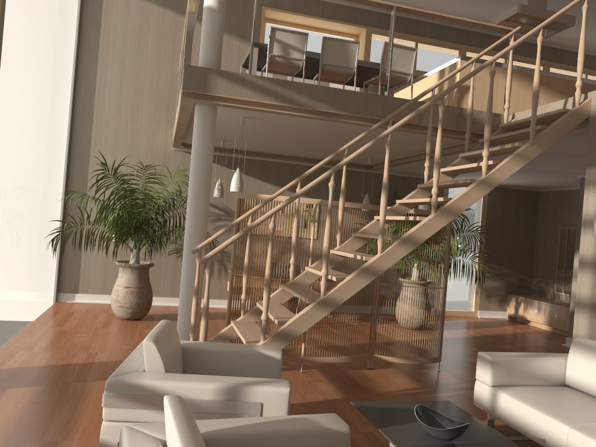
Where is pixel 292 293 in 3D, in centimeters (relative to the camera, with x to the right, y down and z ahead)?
(-5, 57, 422)

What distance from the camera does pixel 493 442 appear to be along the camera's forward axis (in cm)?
278

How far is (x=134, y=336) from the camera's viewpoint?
5.76m

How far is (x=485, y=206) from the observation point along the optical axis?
9291 mm

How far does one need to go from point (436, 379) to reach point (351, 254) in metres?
1.76

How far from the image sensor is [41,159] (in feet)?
19.2

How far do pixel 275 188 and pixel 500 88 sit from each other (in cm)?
359

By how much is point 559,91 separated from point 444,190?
273 centimetres

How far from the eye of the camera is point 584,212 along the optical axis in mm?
4304

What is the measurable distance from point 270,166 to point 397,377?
4.30 meters

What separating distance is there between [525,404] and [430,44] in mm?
7139

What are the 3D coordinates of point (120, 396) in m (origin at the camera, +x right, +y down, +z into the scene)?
(-0.84, 0.82, 2.46)

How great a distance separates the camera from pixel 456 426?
281 cm

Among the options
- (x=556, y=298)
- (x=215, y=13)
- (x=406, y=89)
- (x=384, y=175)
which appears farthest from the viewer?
(x=556, y=298)

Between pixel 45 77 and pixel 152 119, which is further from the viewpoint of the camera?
pixel 152 119

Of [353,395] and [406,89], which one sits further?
[406,89]

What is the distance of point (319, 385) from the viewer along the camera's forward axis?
14.8 ft

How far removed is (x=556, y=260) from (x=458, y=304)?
185 centimetres

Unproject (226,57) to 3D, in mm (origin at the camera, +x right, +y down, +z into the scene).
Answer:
(-1120, -2589, 8043)

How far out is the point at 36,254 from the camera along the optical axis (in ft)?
19.7

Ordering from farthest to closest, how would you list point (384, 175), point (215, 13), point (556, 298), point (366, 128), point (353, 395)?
point (556, 298), point (366, 128), point (215, 13), point (353, 395), point (384, 175)

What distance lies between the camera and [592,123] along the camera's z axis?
4.29 m

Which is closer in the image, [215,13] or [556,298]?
[215,13]
